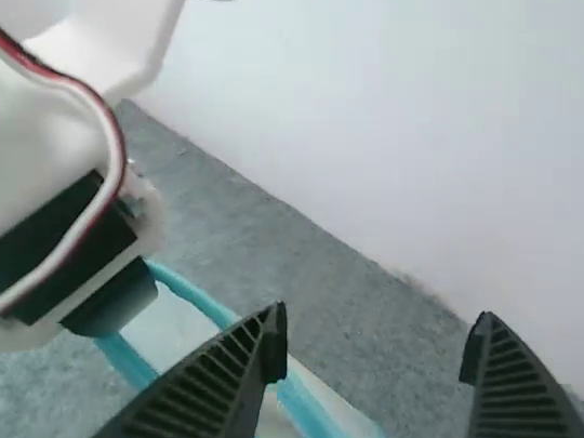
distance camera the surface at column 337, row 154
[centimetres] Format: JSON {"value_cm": 46.7}
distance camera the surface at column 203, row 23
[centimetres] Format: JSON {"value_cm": 50.5}
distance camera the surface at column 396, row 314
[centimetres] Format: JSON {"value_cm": 40.6}
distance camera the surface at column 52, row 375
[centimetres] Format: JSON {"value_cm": 30.3}
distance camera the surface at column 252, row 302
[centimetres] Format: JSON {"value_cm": 38.1}
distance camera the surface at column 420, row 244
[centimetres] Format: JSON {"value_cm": 44.9}
